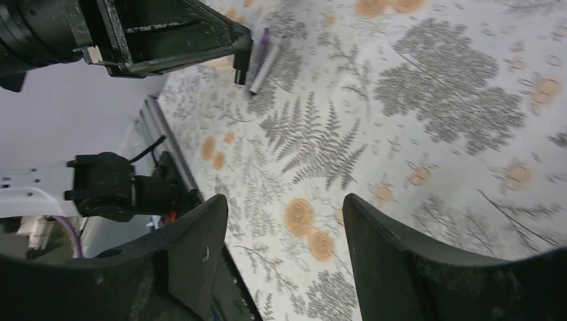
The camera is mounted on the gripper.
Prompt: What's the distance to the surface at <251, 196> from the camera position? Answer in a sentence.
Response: Measured from the camera, the surface at <251, 196> is 36.7 centimetres away.

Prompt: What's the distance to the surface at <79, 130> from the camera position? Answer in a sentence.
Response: Measured from the camera, the surface at <79, 130> is 64.7 centimetres away.

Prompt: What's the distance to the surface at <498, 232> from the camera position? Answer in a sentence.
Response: Measured from the camera, the surface at <498, 232> is 19.3 centimetres away.

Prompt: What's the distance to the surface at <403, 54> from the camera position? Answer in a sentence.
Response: Measured from the camera, the surface at <403, 54> is 26.1 centimetres away.

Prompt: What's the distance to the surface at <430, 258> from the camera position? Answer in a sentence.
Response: Measured from the camera, the surface at <430, 258> is 6.5 centimetres away.

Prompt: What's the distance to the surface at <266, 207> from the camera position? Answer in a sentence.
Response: Measured from the camera, the surface at <266, 207> is 34.6 centimetres away.

